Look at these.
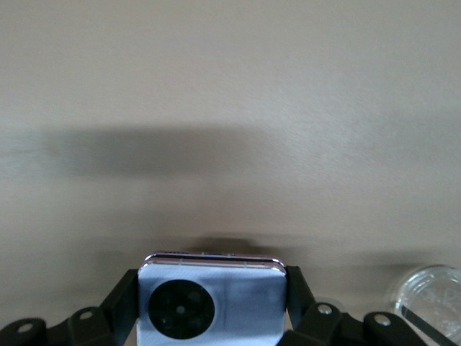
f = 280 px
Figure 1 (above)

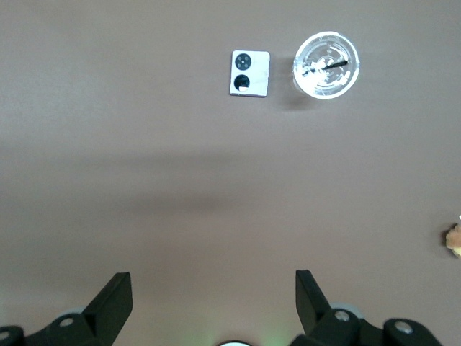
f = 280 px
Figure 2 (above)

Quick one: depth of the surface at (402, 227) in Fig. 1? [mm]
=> 174 millimetres, roughly.
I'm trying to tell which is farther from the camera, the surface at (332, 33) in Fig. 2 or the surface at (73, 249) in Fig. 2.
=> I'd go with the surface at (73, 249) in Fig. 2.
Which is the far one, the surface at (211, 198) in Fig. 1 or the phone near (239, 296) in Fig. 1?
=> the surface at (211, 198) in Fig. 1
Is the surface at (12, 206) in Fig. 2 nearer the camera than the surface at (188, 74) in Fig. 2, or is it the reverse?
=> Closer: the surface at (188, 74) in Fig. 2
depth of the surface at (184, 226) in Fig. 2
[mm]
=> 640 millimetres, roughly.
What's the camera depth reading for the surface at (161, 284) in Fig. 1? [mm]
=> Depth: 133 millimetres.
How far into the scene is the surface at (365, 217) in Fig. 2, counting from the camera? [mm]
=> Looks like 606 millimetres.
